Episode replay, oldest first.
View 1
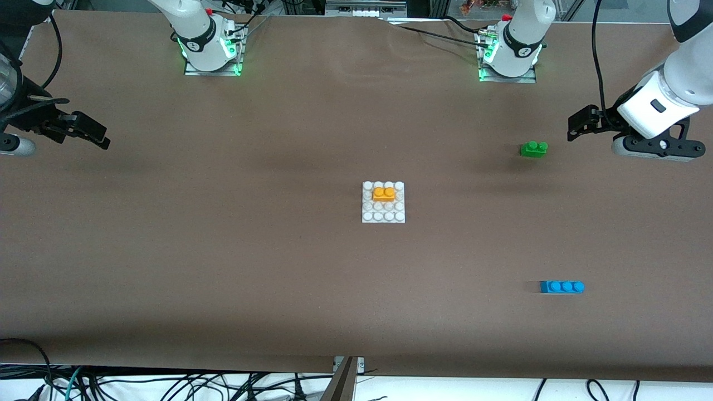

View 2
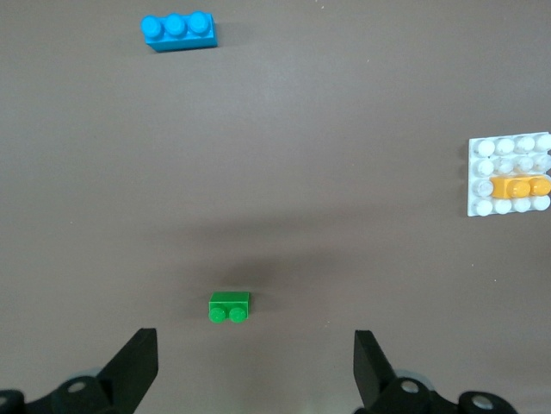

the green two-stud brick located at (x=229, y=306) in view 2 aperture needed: 6 cm
